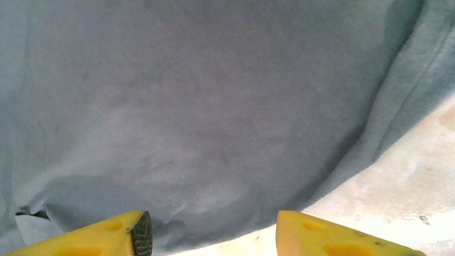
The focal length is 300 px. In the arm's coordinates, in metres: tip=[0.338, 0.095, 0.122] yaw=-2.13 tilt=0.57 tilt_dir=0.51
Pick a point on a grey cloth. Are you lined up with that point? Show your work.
Grey cloth: at (184, 72)
Spot straight below the gripper: (300, 138)
Error right in the image ≈ -0.085 m
Error up in the image ≈ 0.039 m
Image right, in the arm's axes = (cos(yaw), sin(yaw)) = (cos(-2.13), sin(-2.13)) = (-0.531, -0.848)
Image up, in the arm's axes = (-sin(yaw), cos(yaw)) = (0.848, -0.531)
Move = error right * image right + error up * image up = -0.085 * (-0.531, -0.848) + 0.039 * (0.848, -0.531) = (0.078, 0.051) m
New position = tip + move = (0.338, 0.095) + (0.078, 0.051) = (0.416, 0.146) m
Length of the move = sqrt(0.078^2 + 0.051^2) = 0.093 m
Lined up (within 0.02 m)? 0.093 >= 0.02, so no
